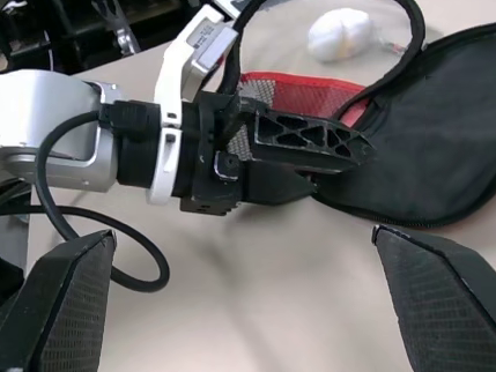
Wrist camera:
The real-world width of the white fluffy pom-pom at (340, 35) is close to 6cm.
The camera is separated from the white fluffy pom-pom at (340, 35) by 42cm.
